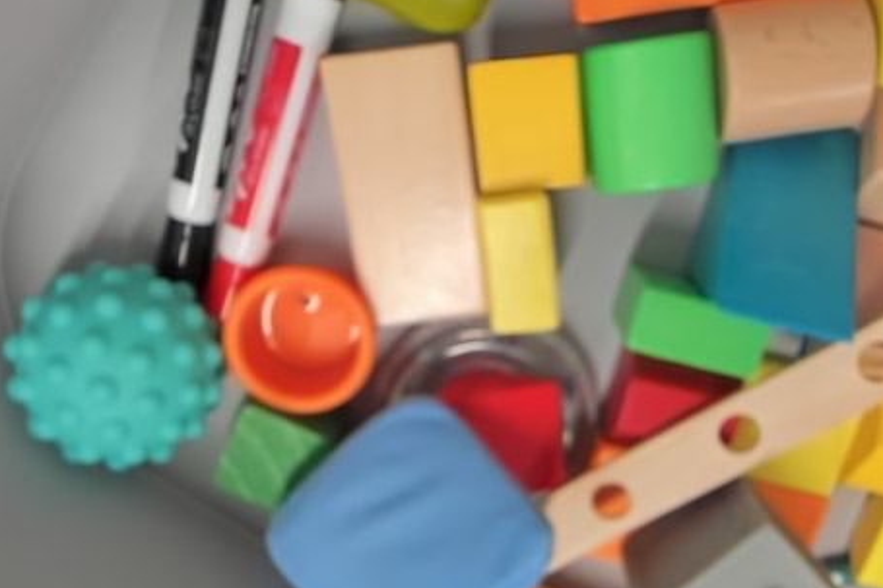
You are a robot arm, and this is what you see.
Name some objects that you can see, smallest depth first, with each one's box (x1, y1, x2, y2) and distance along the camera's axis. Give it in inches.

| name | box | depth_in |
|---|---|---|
| teal spiky ball | [4, 262, 223, 472] | 12.1 |
| green wooden block | [582, 31, 718, 194] | 12.1 |
| yellow wooden block | [468, 54, 586, 194] | 12.4 |
| yellow wooden block | [479, 192, 561, 334] | 12.5 |
| blue wooden block | [689, 130, 860, 340] | 12.7 |
| green wooden block | [615, 266, 770, 378] | 12.8 |
| natural wooden block | [322, 43, 485, 326] | 12.8 |
| green wooden block | [215, 404, 340, 510] | 13.4 |
| orange cup | [223, 266, 376, 415] | 14.3 |

